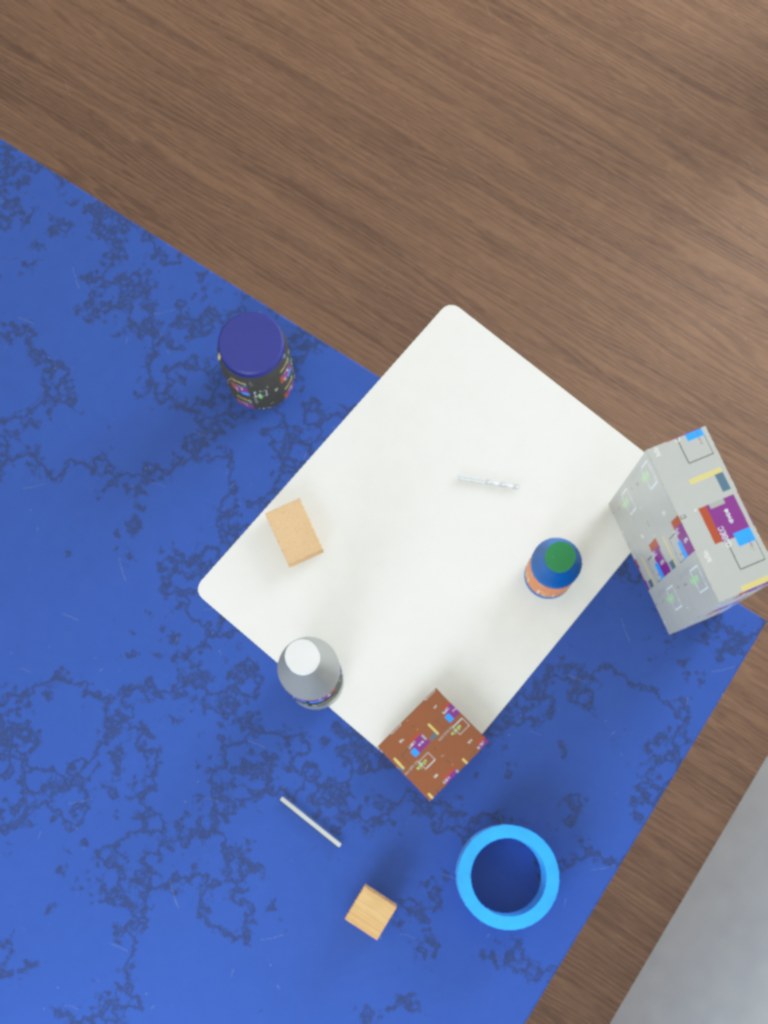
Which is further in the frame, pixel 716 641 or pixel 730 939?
pixel 730 939

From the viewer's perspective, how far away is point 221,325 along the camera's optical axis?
4.869ft

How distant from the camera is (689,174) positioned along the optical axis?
87.81 inches

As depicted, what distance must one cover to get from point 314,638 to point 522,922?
0.352 metres

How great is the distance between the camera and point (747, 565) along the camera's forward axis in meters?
1.195

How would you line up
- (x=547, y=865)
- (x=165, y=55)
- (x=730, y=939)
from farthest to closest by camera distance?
(x=165, y=55) → (x=730, y=939) → (x=547, y=865)

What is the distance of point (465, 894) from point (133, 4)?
1716 millimetres

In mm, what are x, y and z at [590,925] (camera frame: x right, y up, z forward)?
(310, -621, 1955)

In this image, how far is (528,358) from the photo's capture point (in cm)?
215.7

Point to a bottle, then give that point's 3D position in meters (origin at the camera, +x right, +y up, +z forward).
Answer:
(311, 672), at (-0.066, -0.146, 1.186)

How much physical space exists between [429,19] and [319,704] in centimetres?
145.0

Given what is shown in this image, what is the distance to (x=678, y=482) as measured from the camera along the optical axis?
1.213m

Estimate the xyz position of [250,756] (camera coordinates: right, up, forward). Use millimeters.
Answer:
(-141, -258, 1375)

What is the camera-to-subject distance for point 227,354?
53.23 inches

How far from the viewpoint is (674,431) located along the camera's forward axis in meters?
2.128

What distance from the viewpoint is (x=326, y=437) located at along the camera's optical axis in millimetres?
1454

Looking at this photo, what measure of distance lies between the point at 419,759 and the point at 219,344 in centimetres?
47.8

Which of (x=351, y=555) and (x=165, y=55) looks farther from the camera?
(x=165, y=55)
